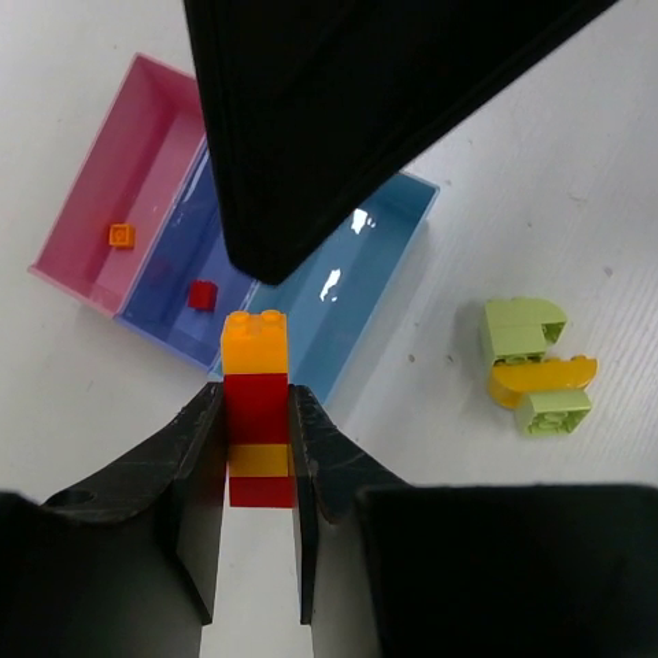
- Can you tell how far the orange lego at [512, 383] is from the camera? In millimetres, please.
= 340
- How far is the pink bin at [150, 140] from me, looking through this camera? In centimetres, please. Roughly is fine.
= 42
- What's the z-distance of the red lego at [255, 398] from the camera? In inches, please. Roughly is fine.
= 5
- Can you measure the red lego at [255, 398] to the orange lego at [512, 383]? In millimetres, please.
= 257
